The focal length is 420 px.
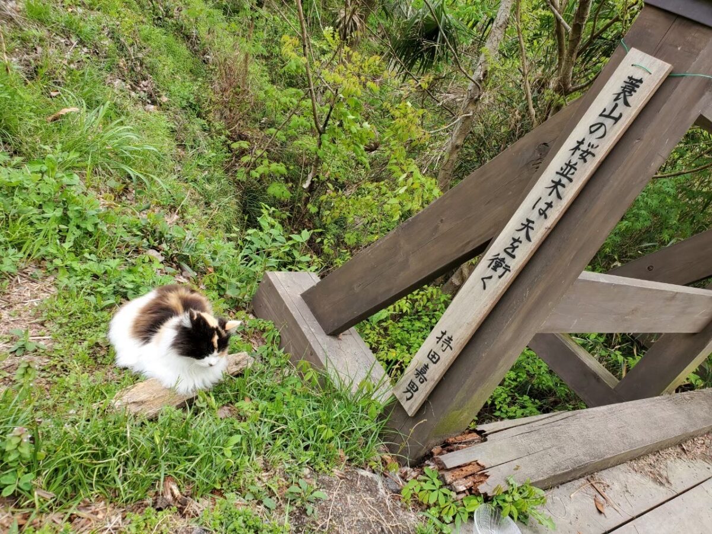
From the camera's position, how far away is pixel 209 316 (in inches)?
78.6

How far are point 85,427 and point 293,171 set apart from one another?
4.02 metres

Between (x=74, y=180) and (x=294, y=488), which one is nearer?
(x=294, y=488)

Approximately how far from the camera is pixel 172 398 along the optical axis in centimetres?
186

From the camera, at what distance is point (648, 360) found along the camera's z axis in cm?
306

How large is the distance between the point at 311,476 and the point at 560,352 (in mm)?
2597

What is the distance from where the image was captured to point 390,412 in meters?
2.01

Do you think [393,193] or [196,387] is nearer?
[196,387]

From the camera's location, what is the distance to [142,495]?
1429mm

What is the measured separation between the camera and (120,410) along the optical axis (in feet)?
5.44

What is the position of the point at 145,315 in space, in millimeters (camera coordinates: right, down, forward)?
(-1061, 247, 2121)

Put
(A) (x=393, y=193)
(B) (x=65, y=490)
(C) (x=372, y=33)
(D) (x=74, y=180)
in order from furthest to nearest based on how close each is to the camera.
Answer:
(C) (x=372, y=33) → (A) (x=393, y=193) → (D) (x=74, y=180) → (B) (x=65, y=490)

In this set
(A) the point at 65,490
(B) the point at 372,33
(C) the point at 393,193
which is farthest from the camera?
(B) the point at 372,33

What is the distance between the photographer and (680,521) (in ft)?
7.24

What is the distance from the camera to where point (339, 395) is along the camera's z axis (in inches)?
80.3

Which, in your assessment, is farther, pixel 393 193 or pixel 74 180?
pixel 393 193

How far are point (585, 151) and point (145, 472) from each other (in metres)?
1.91

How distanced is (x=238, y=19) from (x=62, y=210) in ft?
19.5

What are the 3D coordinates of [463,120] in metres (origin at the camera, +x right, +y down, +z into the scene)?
(1.10, -1.51, 4.34)

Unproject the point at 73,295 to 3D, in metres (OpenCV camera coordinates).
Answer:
(-1.54, 0.16, 2.30)

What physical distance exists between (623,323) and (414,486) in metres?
1.30

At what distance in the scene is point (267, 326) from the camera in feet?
8.53

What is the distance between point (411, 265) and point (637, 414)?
1.84 metres
